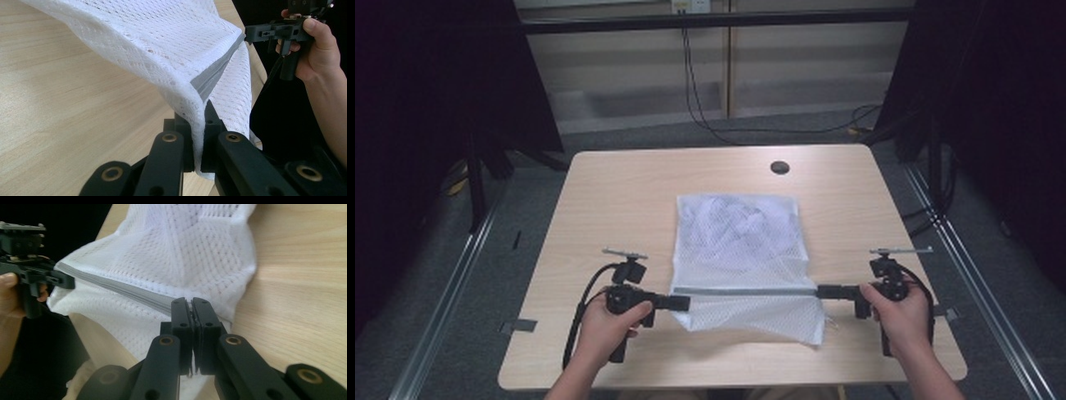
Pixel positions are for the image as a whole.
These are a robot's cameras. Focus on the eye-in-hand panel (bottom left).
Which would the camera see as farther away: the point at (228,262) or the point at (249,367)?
point at (228,262)

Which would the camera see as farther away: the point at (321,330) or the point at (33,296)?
point at (33,296)

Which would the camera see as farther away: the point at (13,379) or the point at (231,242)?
point at (13,379)

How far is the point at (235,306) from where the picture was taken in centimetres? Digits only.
14.0

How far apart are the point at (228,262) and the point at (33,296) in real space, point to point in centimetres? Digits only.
31.9

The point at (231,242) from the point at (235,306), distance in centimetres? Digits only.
5.9

